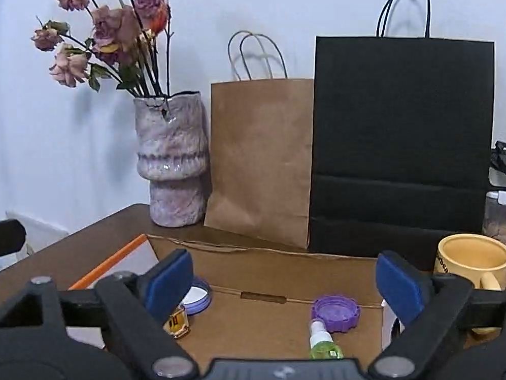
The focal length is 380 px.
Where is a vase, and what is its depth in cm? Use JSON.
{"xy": [173, 145], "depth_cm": 62.0}
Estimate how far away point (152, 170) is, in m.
0.629
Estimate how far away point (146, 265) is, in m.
0.444
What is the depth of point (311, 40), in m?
0.610
